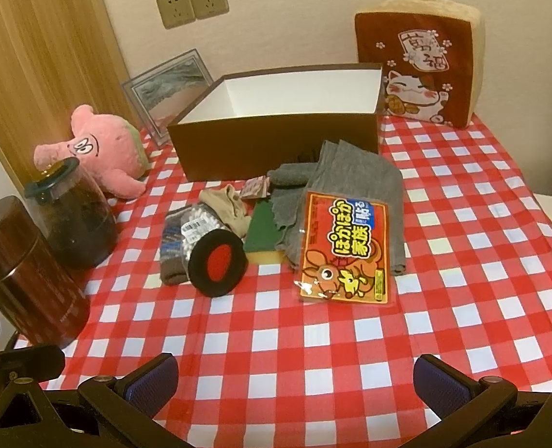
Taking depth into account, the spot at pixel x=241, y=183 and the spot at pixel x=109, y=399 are 55cm apart.
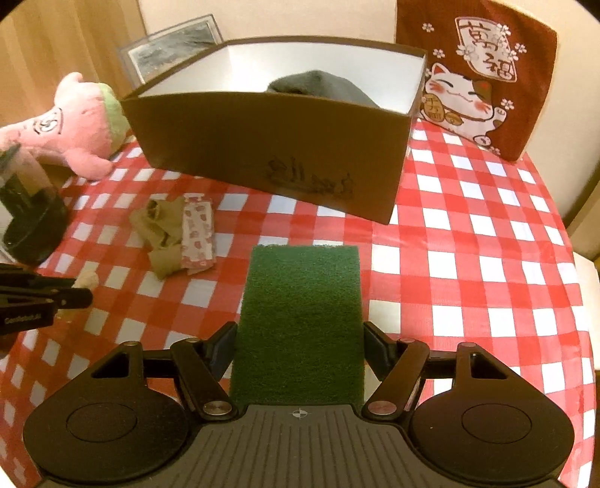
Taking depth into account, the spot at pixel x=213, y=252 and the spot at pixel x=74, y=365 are 19cm apart.
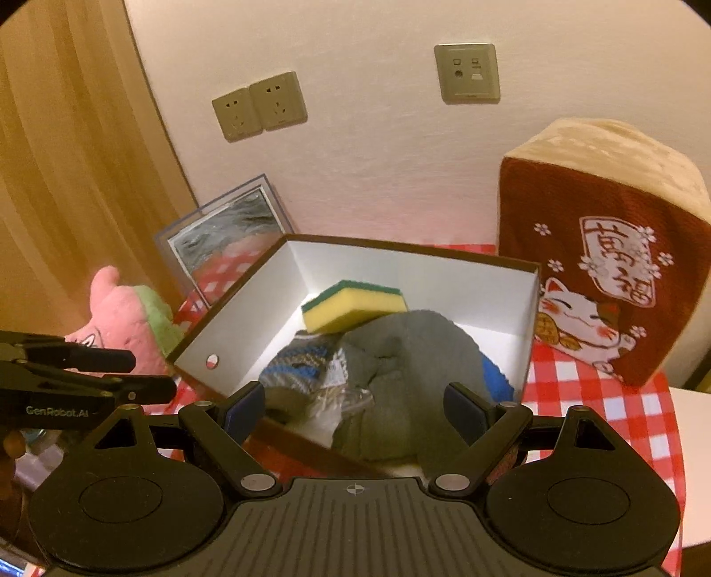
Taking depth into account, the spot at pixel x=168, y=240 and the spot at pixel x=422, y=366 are 43cm apart.
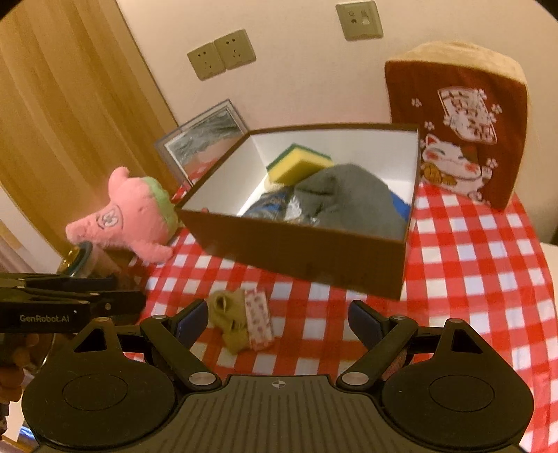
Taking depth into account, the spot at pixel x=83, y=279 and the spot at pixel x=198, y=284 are 24cm apart.
